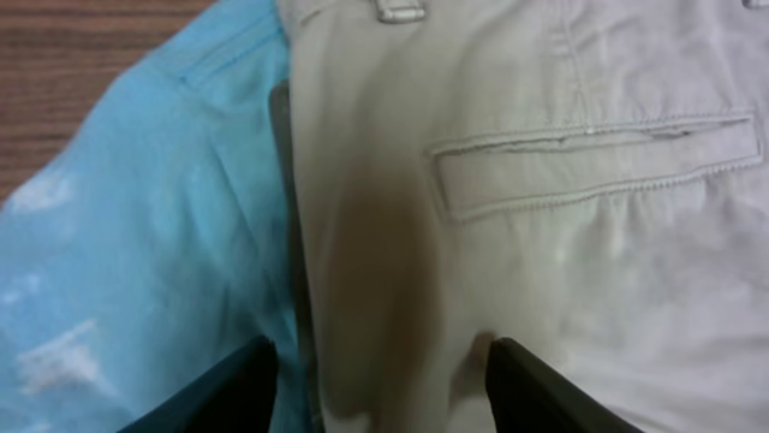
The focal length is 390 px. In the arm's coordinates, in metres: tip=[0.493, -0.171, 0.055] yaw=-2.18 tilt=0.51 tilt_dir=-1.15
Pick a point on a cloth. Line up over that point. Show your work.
Cloth: at (145, 223)
Where the gripper would land: (377, 354)
Offset right in the picture ≈ -0.064 m
Offset up in the picture ≈ 0.032 m
Picture right, in the arm's axes = (cos(yaw), sin(yaw)) = (cos(-2.18), sin(-2.18)) = (-0.572, -0.820)
Picture up, in the arm's axes = (-sin(yaw), cos(yaw)) = (0.820, -0.572)
Move = offset right * picture right + offset up * picture up = -0.064 * (-0.572, -0.820) + 0.032 * (0.820, -0.572) = (0.063, 0.034) m
Goal = tip + move = (0.493, -0.171) + (0.063, 0.034) = (0.556, -0.137) m
Length of the move = sqrt(0.063^2 + 0.034^2) = 0.072 m
Lined up before the move (within 0.02 m)? 0.072 >= 0.02, so no
